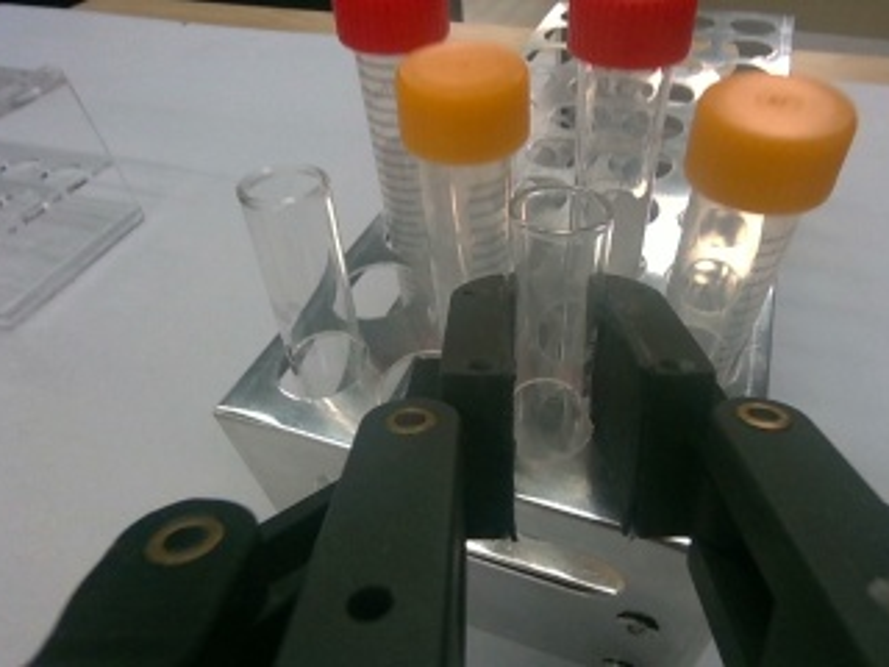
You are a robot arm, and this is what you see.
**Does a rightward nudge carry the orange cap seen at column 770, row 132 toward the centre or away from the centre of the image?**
Away from the centre

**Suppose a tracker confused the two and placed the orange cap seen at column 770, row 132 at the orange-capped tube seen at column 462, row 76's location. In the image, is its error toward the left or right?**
Left

